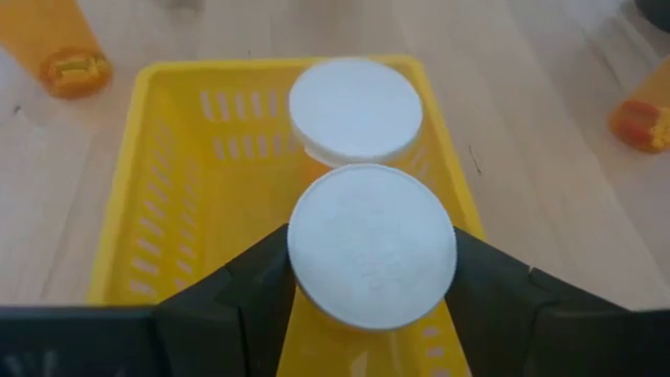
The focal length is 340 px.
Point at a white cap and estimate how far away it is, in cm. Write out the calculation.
Pixel: (373, 236)
Opposite edges: (288, 247), (455, 247)
Span in the image = 455 − 288 = 167 px
Real span ≈ 4.5 cm
Depth = focal length × real span / span in the image = 340 × 4.5 / 167 = 9.2 cm
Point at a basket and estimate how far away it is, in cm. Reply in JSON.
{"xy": [207, 187], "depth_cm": 16.5}
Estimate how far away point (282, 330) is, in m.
0.087
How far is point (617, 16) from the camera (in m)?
0.270
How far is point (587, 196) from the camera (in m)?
0.182
